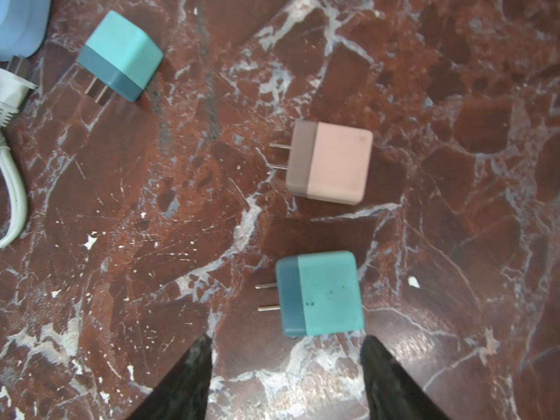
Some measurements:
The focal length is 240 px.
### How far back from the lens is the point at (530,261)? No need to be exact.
The point at (530,261) sits about 14 cm away.

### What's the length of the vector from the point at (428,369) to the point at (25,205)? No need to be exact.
My estimate is 33 cm.

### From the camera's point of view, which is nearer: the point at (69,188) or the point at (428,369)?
The point at (428,369) sits closer.

